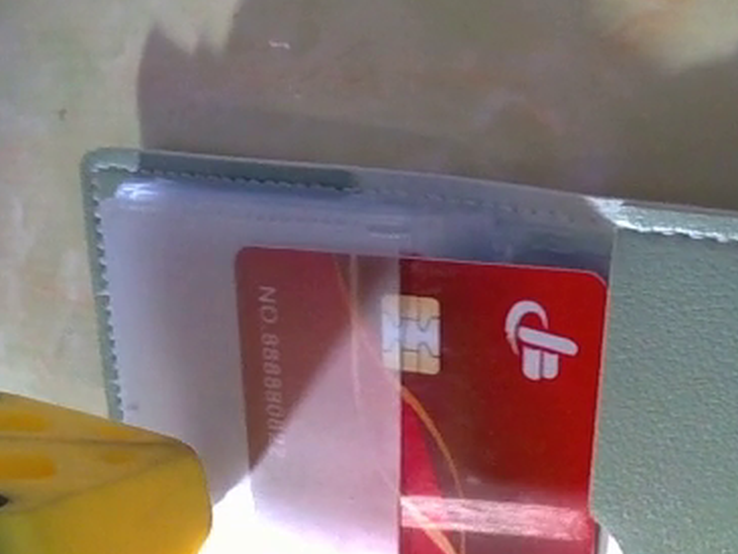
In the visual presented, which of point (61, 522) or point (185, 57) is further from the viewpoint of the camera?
point (185, 57)

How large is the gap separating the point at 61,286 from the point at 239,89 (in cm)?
7.0

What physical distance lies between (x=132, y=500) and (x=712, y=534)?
77mm

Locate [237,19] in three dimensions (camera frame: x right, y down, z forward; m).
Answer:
(-0.021, -0.042, 0.132)

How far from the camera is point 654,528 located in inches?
3.83

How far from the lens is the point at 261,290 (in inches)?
4.85

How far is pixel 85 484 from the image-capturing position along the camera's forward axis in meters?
0.106

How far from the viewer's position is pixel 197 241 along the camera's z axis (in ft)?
0.423

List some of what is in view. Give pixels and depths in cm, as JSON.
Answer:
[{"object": "half-out red credit card", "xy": [498, 419], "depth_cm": 10.6}]

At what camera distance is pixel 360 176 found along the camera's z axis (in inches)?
4.75

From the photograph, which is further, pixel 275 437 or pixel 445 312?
pixel 275 437

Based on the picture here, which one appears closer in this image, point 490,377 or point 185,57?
point 490,377

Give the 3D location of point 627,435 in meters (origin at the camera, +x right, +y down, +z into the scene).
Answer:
(0.033, 0.020, 0.097)

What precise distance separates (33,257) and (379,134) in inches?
3.85

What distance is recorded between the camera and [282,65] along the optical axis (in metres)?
0.128

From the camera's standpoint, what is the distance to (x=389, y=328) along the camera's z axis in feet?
0.365

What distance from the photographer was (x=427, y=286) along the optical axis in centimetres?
10.7
